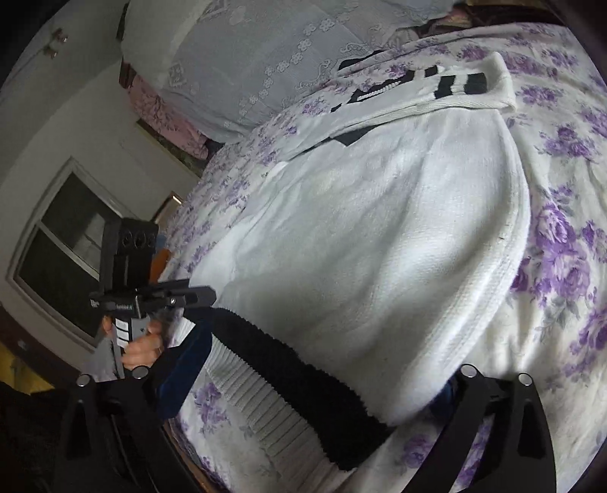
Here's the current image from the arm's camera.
<question>Which of these is closer to the viewer: the point at column 257, row 430 or the point at column 228, row 159?</question>
<answer>Closer: the point at column 257, row 430</answer>
<question>The point at column 291, row 420 and the point at column 459, row 378: which one is nearer to the camera?</question>
<answer>The point at column 459, row 378 sits closer.</answer>
<question>Is the point at column 409, row 427 located more distant from the camera compared to the point at column 461, row 108? True or false?</question>
<answer>False</answer>
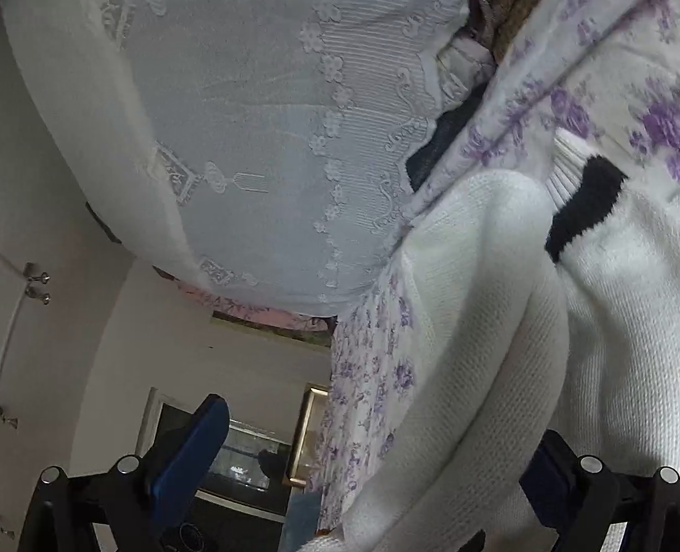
<question>Which of these is closer to the viewer: the white knit sweater at column 637, row 347 or the point at column 180, row 385?</question>
<answer>Closer: the white knit sweater at column 637, row 347</answer>
<question>The point at column 390, row 414 and the point at column 193, row 332: which one is nearer to the camera?</question>
<answer>The point at column 390, row 414 sits closer.</answer>
<question>Is the point at column 144, row 74 located more distant from the camera compared to the point at column 443, row 547? True or false?</question>
<answer>True</answer>
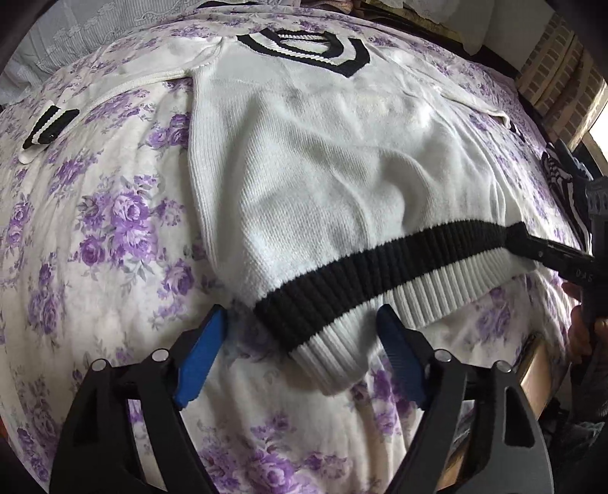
<question>Which of these is closer to the viewer: the point at column 212, row 242 or the white knit sweater at column 322, row 170?</question>
<answer>Closer: the point at column 212, row 242</answer>
<question>Is the black-and-white ribbed hem at column 380, row 273 located more distant from the camera compared to the point at column 418, row 333? True or false?</question>
<answer>True</answer>
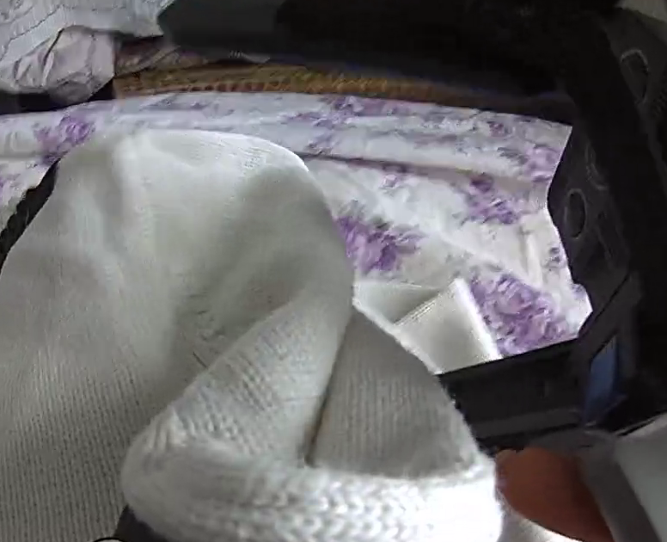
<question>Which of these is closer to the viewer: the point at column 297, row 28 or the point at column 408, row 118?</question>
<answer>Closer: the point at column 297, row 28</answer>
<question>Is the point at column 214, row 166 located more distant from the camera compared to the point at column 431, row 69? True or false?</question>
<answer>True</answer>
